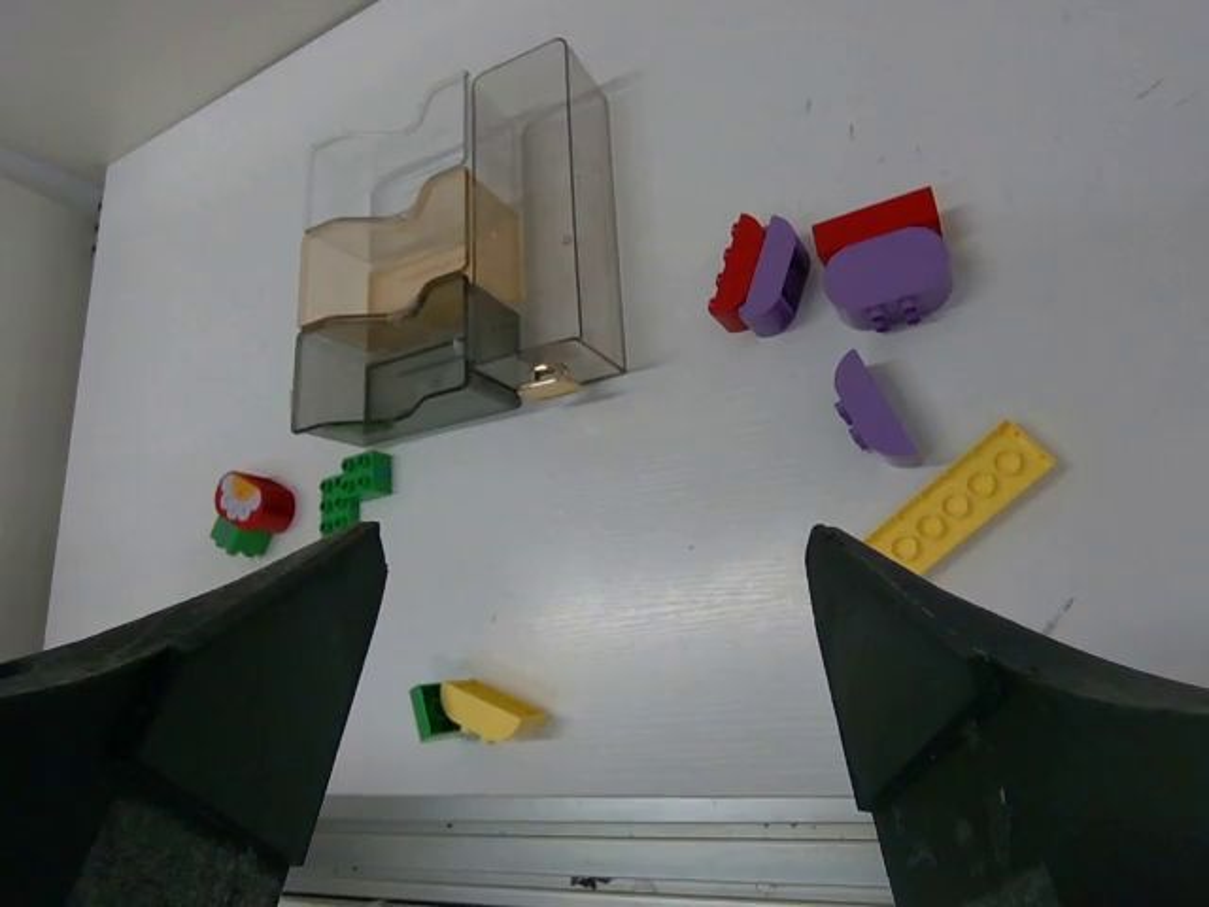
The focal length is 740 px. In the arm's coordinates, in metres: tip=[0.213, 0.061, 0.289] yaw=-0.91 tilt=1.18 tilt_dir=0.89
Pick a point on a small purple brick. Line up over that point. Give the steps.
Small purple brick: pixel (883, 282)
Where the gripper would land: (868, 603)
Gap right in the image ≈ 0.026 m
Gap up in the image ≈ 0.161 m
Image right, in the arm's axes = (cos(yaw), sin(yaw)) = (cos(-0.91), sin(-0.91)) = (0.614, -0.790)
Image up, in the arm's axes = (-sin(yaw), cos(yaw)) = (0.790, 0.614)
Move = gap right × image right + gap up × image up = 0.026 × (0.614, -0.790) + 0.161 × (0.790, 0.614) = (0.143, 0.078) m
Target = tip + move = (0.213, 0.061) + (0.143, 0.078) = (0.356, 0.139) m
Length of the move = √(0.143² + 0.078²) = 0.163 m
Already lined up (within 0.02 m)? 0.163 ≥ 0.02, so no
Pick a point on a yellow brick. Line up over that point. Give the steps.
Yellow brick: pixel (1005, 462)
Where the gripper would land: (868, 603)
Gap right in the image ≈ 0.073 m
Gap up in the image ≈ 0.066 m
Image right, in the arm's axes = (cos(yaw), sin(yaw)) = (cos(-0.91), sin(-0.91)) = (0.614, -0.790)
Image up, in the arm's axes = (-sin(yaw), cos(yaw)) = (0.790, 0.614)
Move = gap right × image right + gap up × image up = 0.073 × (0.614, -0.790) + 0.066 × (0.790, 0.614) = (0.097, -0.017) m
Target = tip + move = (0.213, 0.061) + (0.097, -0.017) = (0.310, 0.044) m
Length of the move = √(0.097² + (-0.017)²) = 0.098 m
Already lined up (within 0.02 m)? 0.098 ≥ 0.02, so no
